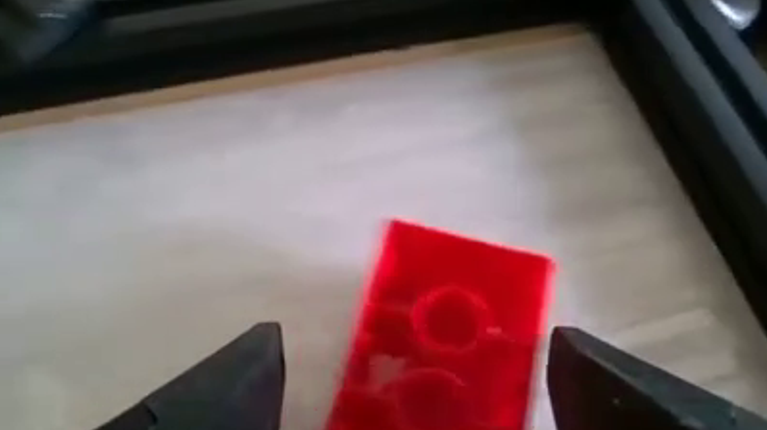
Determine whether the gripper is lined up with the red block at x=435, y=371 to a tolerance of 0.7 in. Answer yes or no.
Yes
